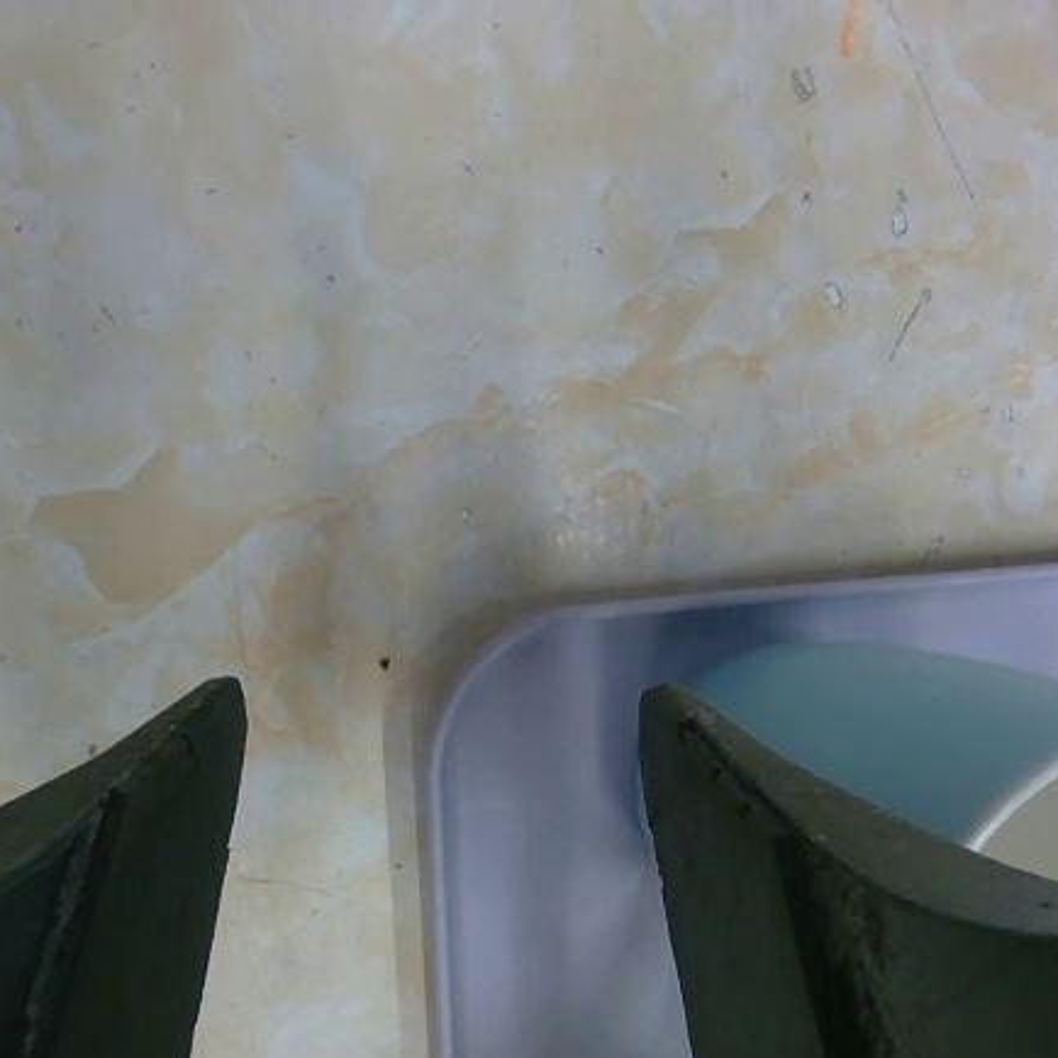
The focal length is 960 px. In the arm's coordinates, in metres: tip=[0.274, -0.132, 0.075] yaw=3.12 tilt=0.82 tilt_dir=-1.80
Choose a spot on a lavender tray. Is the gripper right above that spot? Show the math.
Lavender tray: at (544, 805)
Spot straight below the gripper: (385, 653)
Gap right in the picture ~ 0.038 m
Gap up in the picture ~ -0.036 m
Picture right, in the arm's axes = (cos(yaw), sin(yaw)) = (cos(3.12), sin(3.12)) = (-1.000, 0.022)
Picture up, in the arm's axes = (-sin(yaw), cos(yaw)) = (-0.022, -1.000)
Move = gap right * picture right + gap up * picture up = 0.038 * (-1.000, 0.022) + (-0.036) * (-0.022, -1.000) = (-0.037, 0.037) m
Target = tip + move = (0.274, -0.132) + (-0.037, 0.037) = (0.237, -0.095) m
Length of the move = sqrt((-0.037)**2 + 0.037**2) = 0.052 m
Lined up (within 0.02 m)? 0.052 >= 0.02, so no
